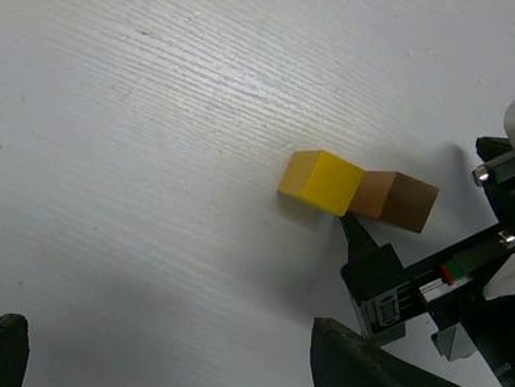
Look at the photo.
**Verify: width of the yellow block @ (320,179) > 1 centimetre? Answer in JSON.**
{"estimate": true}

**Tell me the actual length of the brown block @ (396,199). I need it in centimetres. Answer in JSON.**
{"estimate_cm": 3.5}

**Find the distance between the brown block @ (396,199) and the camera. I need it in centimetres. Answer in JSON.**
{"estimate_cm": 22.9}

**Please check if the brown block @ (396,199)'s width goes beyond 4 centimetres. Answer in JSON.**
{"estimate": false}

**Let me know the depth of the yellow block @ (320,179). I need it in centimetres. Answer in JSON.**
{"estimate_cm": 24.7}

